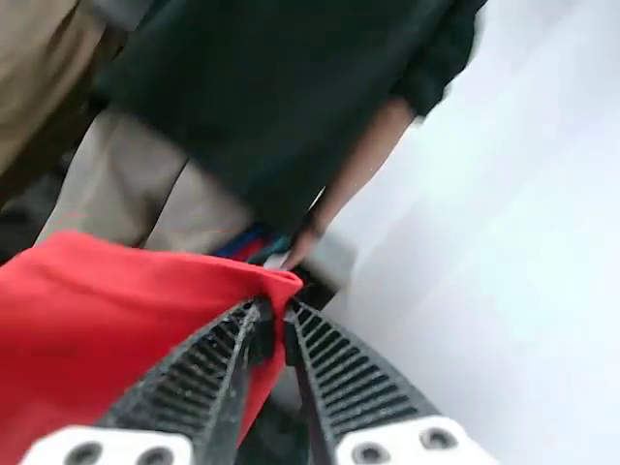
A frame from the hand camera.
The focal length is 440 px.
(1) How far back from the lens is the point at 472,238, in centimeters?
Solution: around 142 centimetres
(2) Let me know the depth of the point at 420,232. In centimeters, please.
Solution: around 152 centimetres
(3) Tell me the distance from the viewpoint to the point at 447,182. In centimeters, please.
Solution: around 153 centimetres
